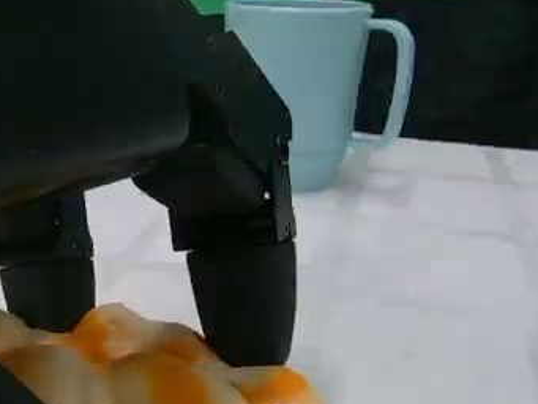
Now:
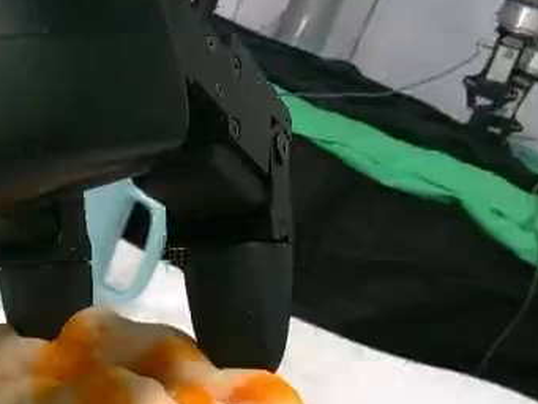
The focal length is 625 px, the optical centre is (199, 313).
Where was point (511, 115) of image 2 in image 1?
out of view
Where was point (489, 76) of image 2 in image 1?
out of view
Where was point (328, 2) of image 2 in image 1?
out of view
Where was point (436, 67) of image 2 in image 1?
out of view
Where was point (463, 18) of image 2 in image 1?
out of view
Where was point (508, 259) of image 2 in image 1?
out of view
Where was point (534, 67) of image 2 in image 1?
out of view
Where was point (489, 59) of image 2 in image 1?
out of view
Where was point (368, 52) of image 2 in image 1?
out of view
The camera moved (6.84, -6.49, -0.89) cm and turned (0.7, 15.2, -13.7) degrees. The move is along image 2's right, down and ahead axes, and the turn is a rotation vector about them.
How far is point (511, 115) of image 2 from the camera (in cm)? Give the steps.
In image 1: out of view, so can't triangulate
Depth by eye ~ 112.4 cm
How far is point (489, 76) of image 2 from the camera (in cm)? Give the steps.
In image 1: out of view, so can't triangulate
Depth by eye ~ 99.4 cm
